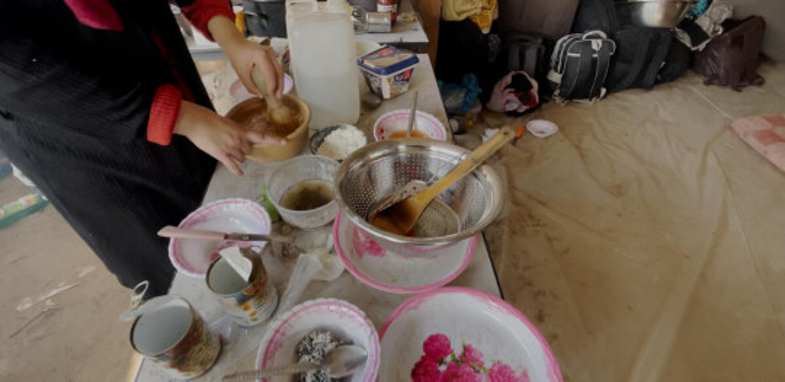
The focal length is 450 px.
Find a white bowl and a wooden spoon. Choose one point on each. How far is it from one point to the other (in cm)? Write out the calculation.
White bowl: pixel (220, 222), depth: about 75.8 cm
Wooden spoon: pixel (422, 199), depth: about 69.6 cm
Gap in the image plane: about 33.5 cm
Depth gap = 75.8 - 69.6 = 6.2 cm
Straight-line distance = sqrt(gap in the image plane^2 + depth gap^2) = sqrt(33.5^2 + 6.2^2) = 34.1 cm
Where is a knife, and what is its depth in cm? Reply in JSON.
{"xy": [218, 236], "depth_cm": 67.2}
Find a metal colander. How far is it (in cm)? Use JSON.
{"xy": [428, 167], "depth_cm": 74.6}
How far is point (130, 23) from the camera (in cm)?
77.8
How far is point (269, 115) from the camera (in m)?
0.889
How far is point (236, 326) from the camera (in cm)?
64.5
